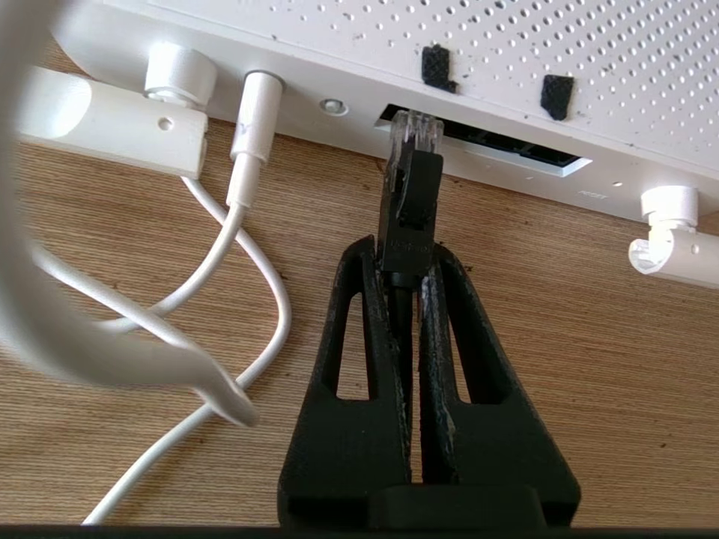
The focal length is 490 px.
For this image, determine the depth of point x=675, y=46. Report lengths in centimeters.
Roughly 13.2 centimeters from the viewpoint.
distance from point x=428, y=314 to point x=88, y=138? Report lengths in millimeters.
Roughly 76 millimeters.
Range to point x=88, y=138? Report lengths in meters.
0.094 meters, roughly.
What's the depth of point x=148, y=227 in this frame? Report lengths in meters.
About 0.120 meters from the camera.
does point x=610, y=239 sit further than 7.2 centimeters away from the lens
Yes.
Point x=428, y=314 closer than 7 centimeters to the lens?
No.
